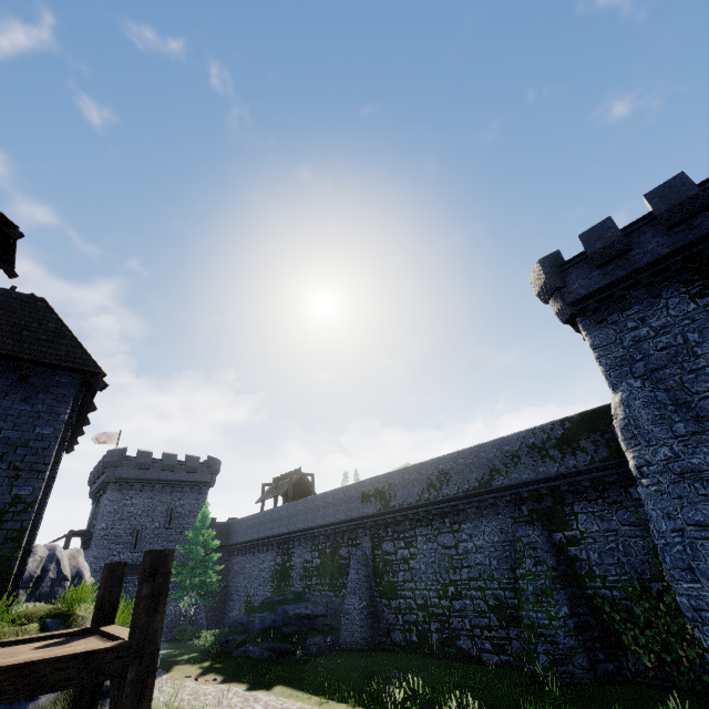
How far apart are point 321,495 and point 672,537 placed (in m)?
24.5

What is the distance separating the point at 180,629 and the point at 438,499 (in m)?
27.2

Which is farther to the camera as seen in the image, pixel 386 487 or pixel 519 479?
pixel 386 487

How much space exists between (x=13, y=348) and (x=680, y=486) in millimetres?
20193

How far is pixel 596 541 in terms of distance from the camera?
15.9 meters

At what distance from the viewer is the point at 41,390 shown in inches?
378

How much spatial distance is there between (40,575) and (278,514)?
23812mm

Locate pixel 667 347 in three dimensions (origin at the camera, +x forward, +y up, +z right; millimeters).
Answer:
(13352, 271, 11787)

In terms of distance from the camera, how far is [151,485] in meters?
38.1

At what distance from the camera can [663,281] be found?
14008 mm

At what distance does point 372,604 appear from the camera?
24125mm

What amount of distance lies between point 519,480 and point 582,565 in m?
4.27

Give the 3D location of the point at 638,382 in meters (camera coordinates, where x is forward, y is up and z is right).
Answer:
(13.63, -1.09, 10.93)

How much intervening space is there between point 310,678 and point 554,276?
75.4 ft

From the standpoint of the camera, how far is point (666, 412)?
12.6 meters

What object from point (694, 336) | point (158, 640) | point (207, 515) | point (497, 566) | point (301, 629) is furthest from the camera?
point (207, 515)

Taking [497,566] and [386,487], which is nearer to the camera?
[497,566]

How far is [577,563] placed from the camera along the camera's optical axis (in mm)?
16203

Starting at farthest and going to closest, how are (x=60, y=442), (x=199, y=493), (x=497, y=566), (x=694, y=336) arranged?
(x=199, y=493) > (x=497, y=566) > (x=694, y=336) > (x=60, y=442)

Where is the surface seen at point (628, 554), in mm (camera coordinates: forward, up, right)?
(14961, -8439, 11571)

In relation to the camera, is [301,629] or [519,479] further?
[301,629]

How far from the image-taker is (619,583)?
14930 millimetres

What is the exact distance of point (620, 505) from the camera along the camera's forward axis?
15.6m
